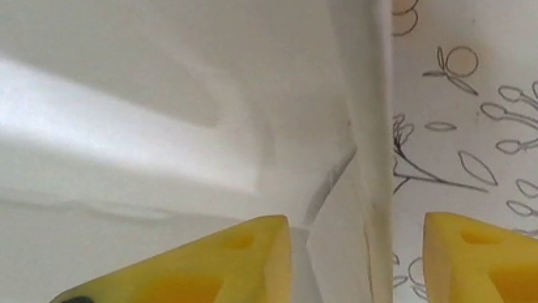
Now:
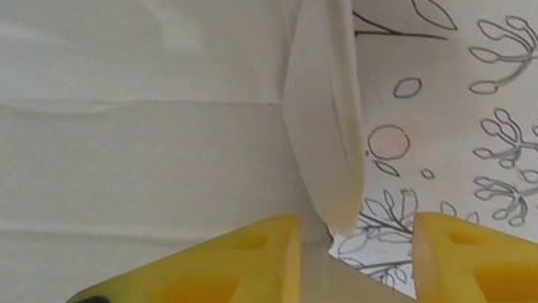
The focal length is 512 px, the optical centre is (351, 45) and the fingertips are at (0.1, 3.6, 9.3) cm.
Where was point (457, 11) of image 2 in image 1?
[499, 170]
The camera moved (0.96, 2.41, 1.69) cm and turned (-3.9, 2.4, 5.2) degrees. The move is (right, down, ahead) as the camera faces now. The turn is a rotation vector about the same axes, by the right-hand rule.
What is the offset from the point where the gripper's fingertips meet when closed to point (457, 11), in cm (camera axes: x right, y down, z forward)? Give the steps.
Match in image 1: (499, 170)
Lens distortion: small
Corrected for the turn = (499, 170) rotated by (3.9, -2.4, -5.2) degrees = (483, 120)
Shift in y = 120 - 11 = 109 px
Pixels from centre = 120 - 45 = 75 px
Depth = (focal length · move down - pixels from centre · move ahead) / shift = (512 · 2.41 - 75 · 1.69) / 109 = (1233.92 - 126.75) / 109 = 1107.17 / 109 = 10.2 cm
Right of the camera = (x - centre x) · depth / focal length = (457 - 351) · 10.2 / 512 = 2.1 cm
Down from the camera = (y - centre y) · depth / focal length = (11 - 45) · 10.2 / 512 = -0.7 cm
Offset = (right, down, depth) - fingertips = (2.1, -0.7, 10.2) - (0.1, 3.6, 9.3) = (2.0, -4.3, 0.9) cm
If I closed now, would that point be between the fingertips? no
